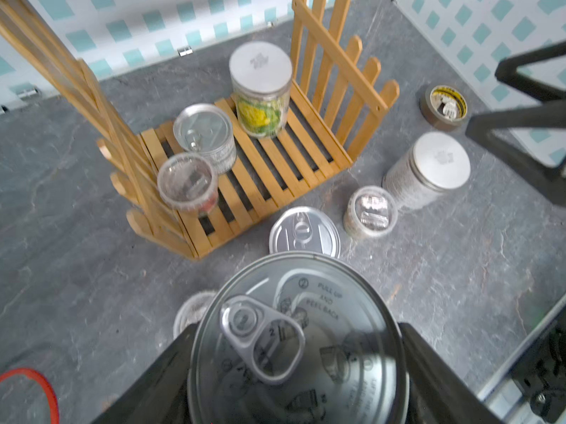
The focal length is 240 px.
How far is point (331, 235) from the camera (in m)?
0.256
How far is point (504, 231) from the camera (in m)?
0.419
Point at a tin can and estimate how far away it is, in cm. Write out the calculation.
Location: (347, 383)
Edge pixels: (195, 337), (400, 337)
Size in the image = 400 - 195 = 205 px
Physical size ≈ 7.3 cm
Depth = focal length · physical size / size in the image = 240 · 7.3 / 205 = 8.5 cm
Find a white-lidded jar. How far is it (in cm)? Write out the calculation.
Location: (432, 171)
Edge pixels: (409, 150), (444, 193)
Size in the image = √((444 - 409)² + (193 - 150)²) = 55 px
Physical size ≈ 7.2 cm
Depth = focal length · physical size / size in the image = 240 · 7.2 / 55 = 31.4 cm
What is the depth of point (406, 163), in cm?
34.3
